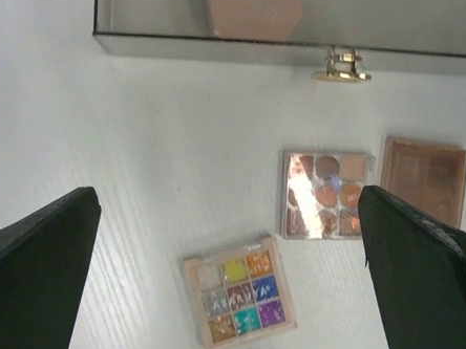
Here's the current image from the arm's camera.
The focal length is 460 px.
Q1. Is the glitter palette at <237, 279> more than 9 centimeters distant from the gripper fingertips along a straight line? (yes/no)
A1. yes

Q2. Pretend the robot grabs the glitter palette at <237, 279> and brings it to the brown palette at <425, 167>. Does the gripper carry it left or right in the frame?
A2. right

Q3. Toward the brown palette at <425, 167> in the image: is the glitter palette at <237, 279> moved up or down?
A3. up

